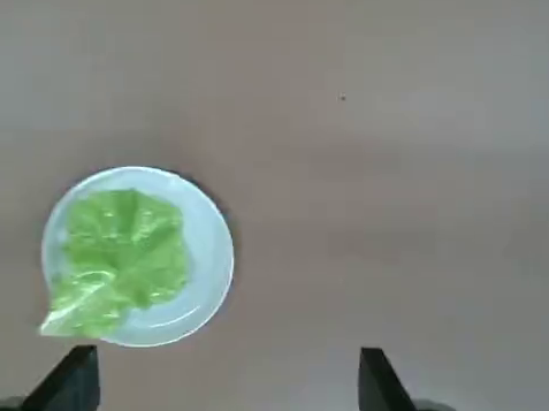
- how far r the fingers from the plate at 210,253
- 30 centimetres
